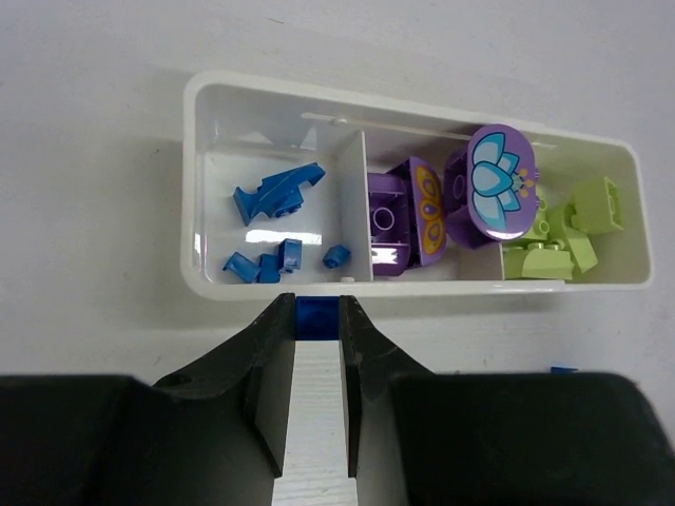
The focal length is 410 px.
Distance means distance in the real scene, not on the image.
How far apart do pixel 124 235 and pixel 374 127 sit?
0.463ft

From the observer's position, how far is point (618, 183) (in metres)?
0.279

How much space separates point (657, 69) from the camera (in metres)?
0.403

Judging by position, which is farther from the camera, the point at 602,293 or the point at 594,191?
the point at 602,293

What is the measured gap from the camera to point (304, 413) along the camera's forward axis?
0.229 meters

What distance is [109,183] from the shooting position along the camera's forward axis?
0.689ft

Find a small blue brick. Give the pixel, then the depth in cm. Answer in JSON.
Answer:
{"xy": [316, 314], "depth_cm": 14.2}

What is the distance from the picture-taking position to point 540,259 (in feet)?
0.855

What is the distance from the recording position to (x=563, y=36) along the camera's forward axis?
1.176 feet

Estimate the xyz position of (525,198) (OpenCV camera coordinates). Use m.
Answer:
(0.097, -0.031, 0.214)

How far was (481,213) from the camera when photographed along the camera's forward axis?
0.209 metres

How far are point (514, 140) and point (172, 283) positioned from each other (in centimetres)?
19.5

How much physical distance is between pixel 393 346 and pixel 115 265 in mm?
167

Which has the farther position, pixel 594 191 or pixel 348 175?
pixel 594 191

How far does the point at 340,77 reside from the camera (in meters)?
0.269

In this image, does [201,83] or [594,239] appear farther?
[594,239]

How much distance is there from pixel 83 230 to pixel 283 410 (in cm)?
15.7

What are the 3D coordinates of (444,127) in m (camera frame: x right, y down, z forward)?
(0.057, -0.072, 0.225)

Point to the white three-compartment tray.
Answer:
(199, 189)
